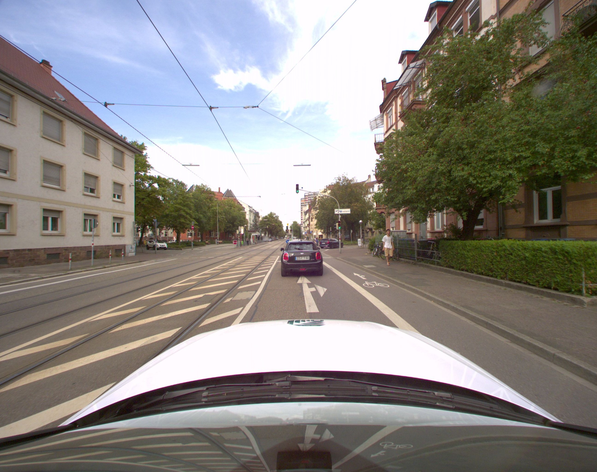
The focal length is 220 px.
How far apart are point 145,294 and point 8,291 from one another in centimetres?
481

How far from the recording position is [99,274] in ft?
34.1

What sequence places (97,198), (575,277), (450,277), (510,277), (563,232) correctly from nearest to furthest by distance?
(575,277) → (510,277) → (450,277) → (563,232) → (97,198)

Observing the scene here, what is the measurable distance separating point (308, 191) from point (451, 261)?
14946 mm

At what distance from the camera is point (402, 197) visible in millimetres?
8418

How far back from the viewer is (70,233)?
15.5 m

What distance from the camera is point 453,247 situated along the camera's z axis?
7.98 meters

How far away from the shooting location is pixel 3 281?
9201mm

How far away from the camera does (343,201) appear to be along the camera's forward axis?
147ft

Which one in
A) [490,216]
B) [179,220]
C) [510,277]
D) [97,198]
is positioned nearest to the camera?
[510,277]

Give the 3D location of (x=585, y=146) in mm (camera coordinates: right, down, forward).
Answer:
(6147, -1890, 4858)

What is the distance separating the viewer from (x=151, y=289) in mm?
7193

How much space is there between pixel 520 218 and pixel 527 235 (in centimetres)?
89

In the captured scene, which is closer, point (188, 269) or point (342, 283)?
point (342, 283)

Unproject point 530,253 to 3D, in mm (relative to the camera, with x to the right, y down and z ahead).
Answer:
(5349, 432, 5245)

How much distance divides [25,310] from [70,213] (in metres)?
14.7

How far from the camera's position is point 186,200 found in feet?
138

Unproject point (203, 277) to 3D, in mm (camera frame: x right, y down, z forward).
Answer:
(-4142, 1751, 9283)

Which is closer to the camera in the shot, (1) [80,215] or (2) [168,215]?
(1) [80,215]

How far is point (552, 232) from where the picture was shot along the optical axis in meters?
9.26

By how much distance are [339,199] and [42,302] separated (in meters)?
38.8

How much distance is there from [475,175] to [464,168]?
14.8 inches

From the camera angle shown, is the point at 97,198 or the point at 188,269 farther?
the point at 97,198
